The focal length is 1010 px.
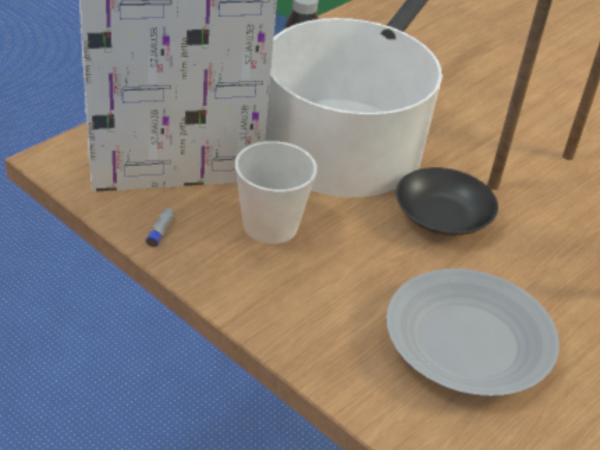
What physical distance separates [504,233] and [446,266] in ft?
0.310

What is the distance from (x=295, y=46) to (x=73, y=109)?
1355mm

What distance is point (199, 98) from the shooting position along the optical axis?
41.58 inches

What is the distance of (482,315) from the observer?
1.010 metres

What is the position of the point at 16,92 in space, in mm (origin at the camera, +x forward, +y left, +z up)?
(2479, 698, 325)

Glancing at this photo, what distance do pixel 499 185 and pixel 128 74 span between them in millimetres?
445

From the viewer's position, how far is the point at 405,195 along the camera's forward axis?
113.1 centimetres

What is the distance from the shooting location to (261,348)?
3.131ft

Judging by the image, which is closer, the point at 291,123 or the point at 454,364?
the point at 454,364

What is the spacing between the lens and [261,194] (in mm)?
1014

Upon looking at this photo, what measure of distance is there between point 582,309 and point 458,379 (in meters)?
0.184

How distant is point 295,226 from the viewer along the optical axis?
106.7 cm

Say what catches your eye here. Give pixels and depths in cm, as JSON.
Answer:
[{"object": "pot", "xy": [359, 84], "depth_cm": 126.5}, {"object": "cup", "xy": [273, 172], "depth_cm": 108.7}, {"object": "box", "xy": [174, 48], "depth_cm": 101.1}, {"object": "bowl", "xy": [446, 201], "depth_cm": 114.5}]

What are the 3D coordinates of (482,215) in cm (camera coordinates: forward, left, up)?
(112.1, -20.2, 1.1)

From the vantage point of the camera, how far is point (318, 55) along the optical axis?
1.236 m

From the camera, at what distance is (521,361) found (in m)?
0.963
